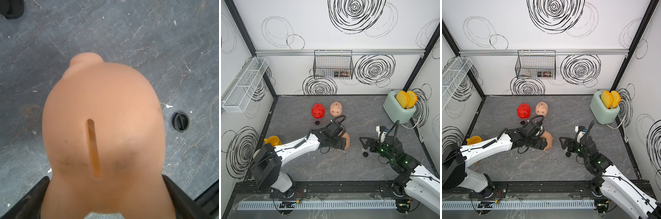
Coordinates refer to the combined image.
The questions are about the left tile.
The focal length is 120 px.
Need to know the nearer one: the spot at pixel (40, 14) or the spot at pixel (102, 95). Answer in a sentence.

The spot at pixel (102, 95) sits closer.

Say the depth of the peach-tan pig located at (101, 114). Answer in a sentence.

I'd say 67 millimetres.

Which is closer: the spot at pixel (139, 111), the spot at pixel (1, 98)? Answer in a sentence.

That's the spot at pixel (139, 111).

